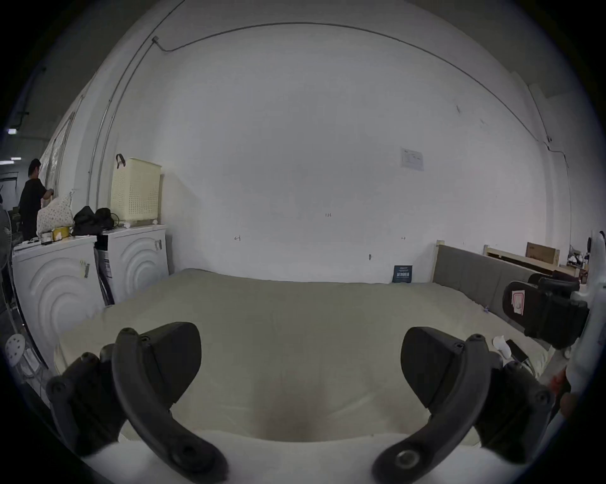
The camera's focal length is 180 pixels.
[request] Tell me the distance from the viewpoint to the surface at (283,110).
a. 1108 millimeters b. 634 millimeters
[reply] a.
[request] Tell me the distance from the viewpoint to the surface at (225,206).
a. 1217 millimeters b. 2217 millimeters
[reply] a.
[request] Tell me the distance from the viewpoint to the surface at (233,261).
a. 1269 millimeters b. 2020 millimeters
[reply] a.
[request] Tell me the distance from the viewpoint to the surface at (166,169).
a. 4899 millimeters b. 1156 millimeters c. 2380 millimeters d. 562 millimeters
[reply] b.
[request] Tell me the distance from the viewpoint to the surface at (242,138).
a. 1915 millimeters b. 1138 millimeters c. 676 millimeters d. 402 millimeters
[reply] b.
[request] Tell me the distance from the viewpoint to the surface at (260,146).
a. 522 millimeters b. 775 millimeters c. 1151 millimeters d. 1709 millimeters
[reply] c.
